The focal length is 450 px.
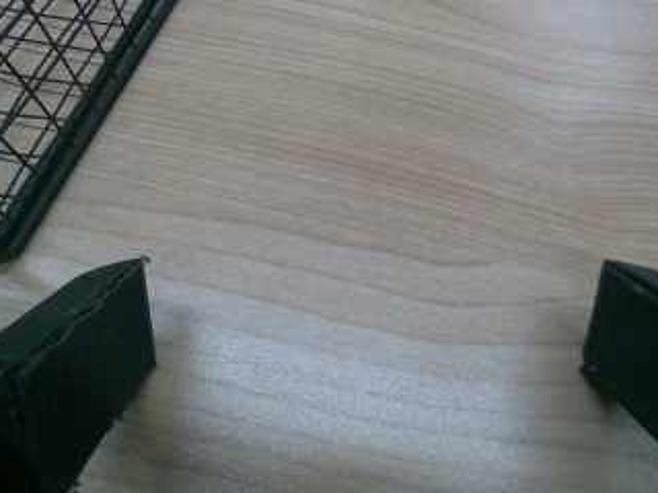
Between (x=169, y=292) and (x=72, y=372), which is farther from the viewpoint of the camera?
(x=169, y=292)

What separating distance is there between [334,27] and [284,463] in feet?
0.414

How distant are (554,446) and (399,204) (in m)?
0.062

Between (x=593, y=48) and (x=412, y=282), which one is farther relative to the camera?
(x=593, y=48)

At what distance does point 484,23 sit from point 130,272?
13.3 cm

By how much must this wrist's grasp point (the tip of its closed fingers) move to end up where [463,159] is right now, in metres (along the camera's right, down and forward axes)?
(0.027, -0.030, 0.007)

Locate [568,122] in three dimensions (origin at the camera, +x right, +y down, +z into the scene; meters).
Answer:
(0.067, -0.035, 0.125)

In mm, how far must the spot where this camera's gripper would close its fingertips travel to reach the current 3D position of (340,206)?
18

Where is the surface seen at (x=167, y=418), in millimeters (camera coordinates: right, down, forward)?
(-33, 35, 90)

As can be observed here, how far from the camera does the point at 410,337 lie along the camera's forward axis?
0.098m

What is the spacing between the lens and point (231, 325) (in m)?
0.099

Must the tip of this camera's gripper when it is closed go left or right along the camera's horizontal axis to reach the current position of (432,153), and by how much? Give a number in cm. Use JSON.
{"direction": "right", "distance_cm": 1.9}

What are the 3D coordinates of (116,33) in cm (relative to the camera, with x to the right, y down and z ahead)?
(-6.8, -6.8, 14.1)

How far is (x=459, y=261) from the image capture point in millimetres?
106

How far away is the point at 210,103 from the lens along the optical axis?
0.422 ft

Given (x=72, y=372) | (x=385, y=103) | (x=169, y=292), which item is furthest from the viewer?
(x=385, y=103)

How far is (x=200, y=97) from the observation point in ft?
0.425

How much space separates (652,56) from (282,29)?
0.115 meters

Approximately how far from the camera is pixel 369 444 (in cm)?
8.8

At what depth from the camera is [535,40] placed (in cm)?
14.0

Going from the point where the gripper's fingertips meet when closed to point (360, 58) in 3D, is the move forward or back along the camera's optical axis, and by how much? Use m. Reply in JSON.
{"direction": "forward", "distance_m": 0.024}

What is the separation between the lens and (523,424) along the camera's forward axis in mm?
89

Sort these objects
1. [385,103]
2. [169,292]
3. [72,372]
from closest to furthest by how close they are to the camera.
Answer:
1. [72,372]
2. [169,292]
3. [385,103]

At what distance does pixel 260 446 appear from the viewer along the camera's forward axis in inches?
3.47

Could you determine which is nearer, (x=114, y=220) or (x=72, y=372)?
(x=72, y=372)

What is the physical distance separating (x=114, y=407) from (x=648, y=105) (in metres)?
0.153

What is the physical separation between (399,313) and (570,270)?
0.138 ft
